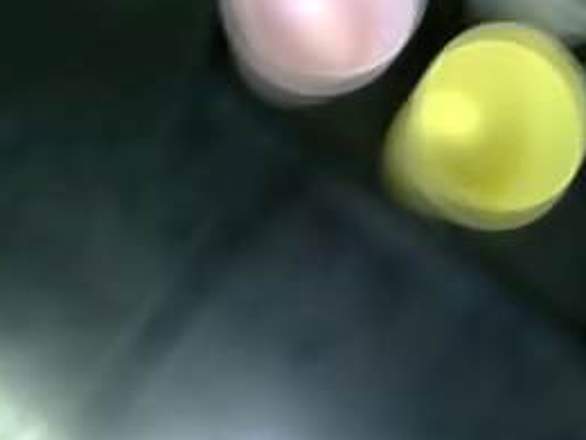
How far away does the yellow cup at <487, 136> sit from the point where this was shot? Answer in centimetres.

31.5

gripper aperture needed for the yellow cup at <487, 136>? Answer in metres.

0.076

